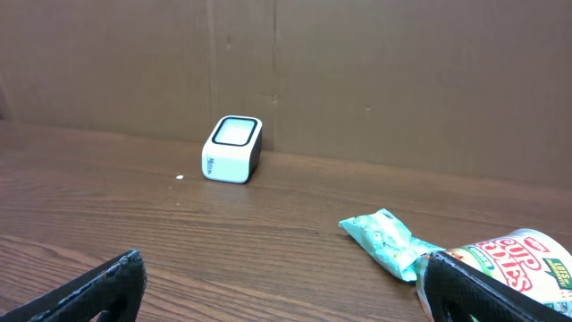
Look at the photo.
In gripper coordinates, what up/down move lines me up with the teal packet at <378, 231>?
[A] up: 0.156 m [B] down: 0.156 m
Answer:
[B]
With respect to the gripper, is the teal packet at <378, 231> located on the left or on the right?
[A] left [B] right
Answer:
[B]
